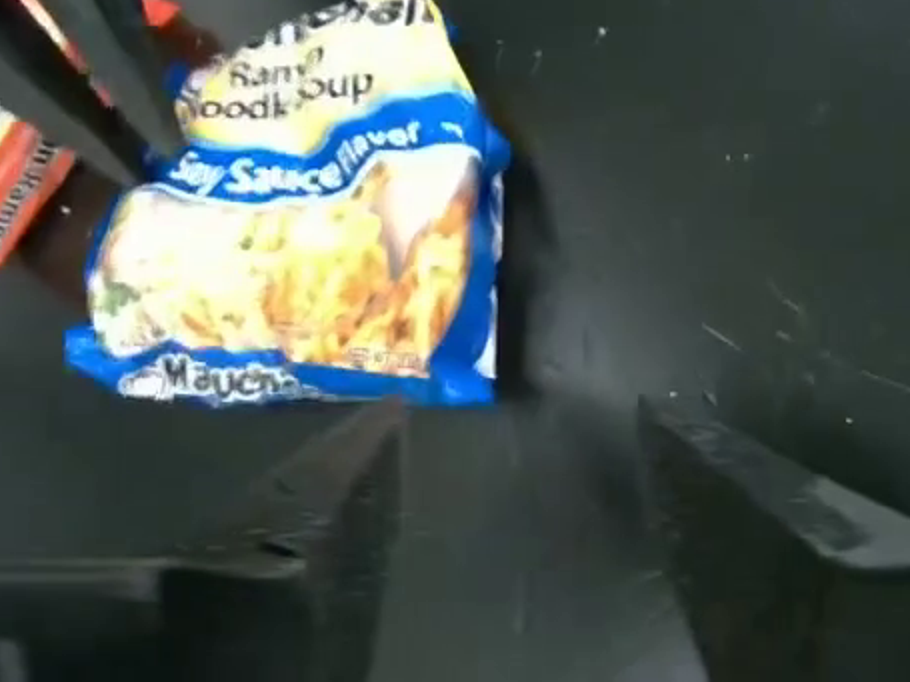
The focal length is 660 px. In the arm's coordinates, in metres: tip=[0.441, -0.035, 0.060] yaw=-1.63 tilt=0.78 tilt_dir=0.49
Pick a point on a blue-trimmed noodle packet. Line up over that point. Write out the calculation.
Blue-trimmed noodle packet: at (299, 255)
Where the gripper would land: (614, 449)
Gap right in the picture ≈ -0.061 m
Gap up in the picture ≈ 0.043 m
Picture right, in the arm's axes = (cos(yaw), sin(yaw)) = (cos(-1.63), sin(-1.63)) = (-0.059, -0.998)
Picture up, in the arm's axes = (-sin(yaw), cos(yaw)) = (0.998, -0.059)
Move = gap right · picture right + gap up · picture up = -0.061 · (-0.059, -0.998) + 0.043 · (0.998, -0.059) = (0.047, 0.058) m
Goal = tip + move = (0.441, -0.035) + (0.047, 0.058) = (0.488, 0.023) m
Length of the move = √(0.047² + 0.058²) = 0.075 m
Lined up to begin with (within 0.02 m)? 0.075 ≥ 0.02, so no
